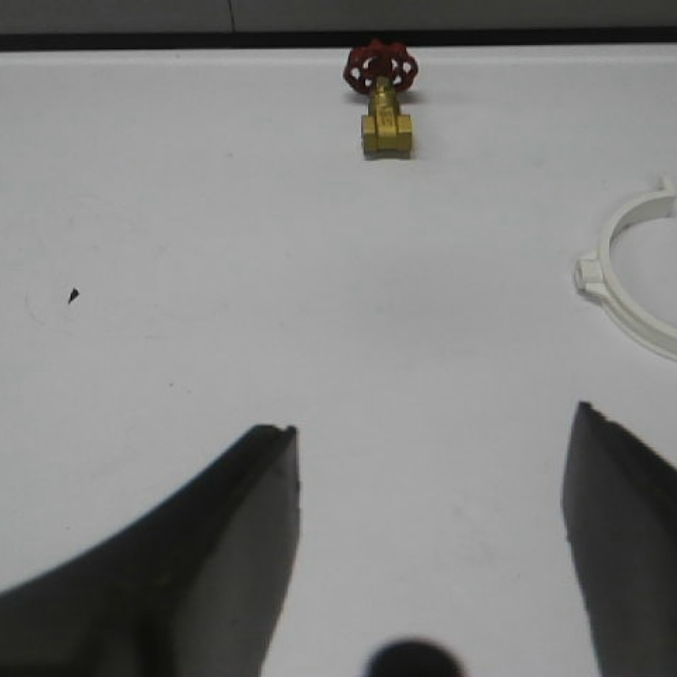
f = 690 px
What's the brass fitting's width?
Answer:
about 31mm
